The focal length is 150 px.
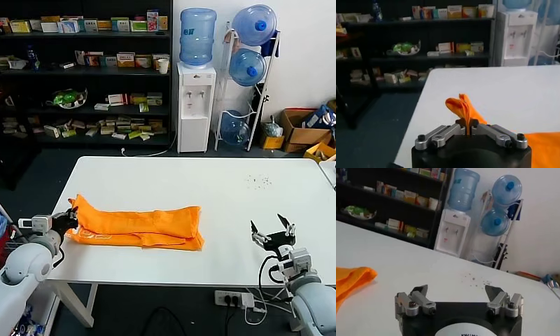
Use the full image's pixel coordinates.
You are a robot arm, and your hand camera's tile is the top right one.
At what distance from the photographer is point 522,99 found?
1.344ft

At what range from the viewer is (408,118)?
5.069ft

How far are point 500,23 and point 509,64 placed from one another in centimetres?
42.0

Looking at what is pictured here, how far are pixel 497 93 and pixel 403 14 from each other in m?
1.61

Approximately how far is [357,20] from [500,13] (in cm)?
148.4

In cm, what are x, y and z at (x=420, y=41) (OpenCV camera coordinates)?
(-32.0, -50.3, 181.1)

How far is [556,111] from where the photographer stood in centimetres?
35.9

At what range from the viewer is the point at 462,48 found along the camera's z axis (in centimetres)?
173.7

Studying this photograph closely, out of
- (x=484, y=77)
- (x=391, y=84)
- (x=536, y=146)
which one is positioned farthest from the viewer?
(x=391, y=84)

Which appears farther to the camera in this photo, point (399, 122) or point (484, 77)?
point (399, 122)

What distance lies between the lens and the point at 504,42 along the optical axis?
142.6 cm

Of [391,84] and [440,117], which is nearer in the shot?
[440,117]

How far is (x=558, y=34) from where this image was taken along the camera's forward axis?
1.65 m

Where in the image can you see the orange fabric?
[462, 106]

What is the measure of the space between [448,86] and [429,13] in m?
1.36

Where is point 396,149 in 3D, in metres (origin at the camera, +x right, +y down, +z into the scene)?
(-0.420, 0.531, 1.237)

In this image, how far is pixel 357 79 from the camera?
2.03m

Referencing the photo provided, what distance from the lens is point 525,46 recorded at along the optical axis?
145.7 cm
